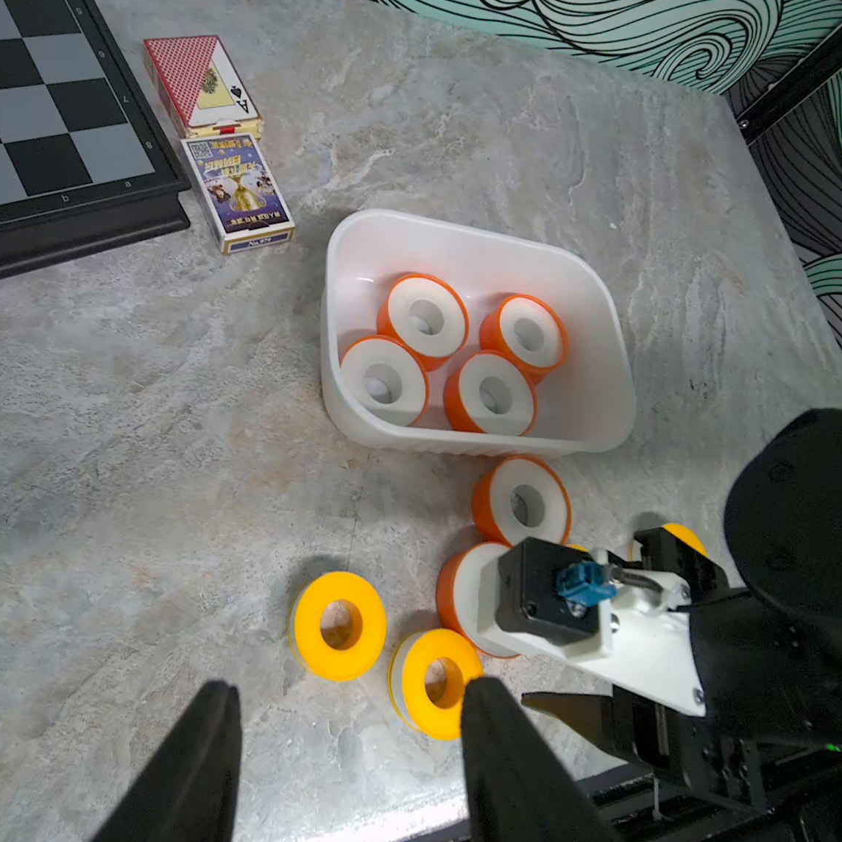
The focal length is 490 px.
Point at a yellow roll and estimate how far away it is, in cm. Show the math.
Location: (339, 663)
Endpoints: (290, 626), (386, 626)
Size in pixels = 386 - 290 = 96 px
True size: about 6.0 cm
Distance from the camera = focal length * true size / size in pixels = 490 * 6.0 / 96 = 30.6 cm
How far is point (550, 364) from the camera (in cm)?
41.8
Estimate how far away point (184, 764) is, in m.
0.070
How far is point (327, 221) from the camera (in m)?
0.425
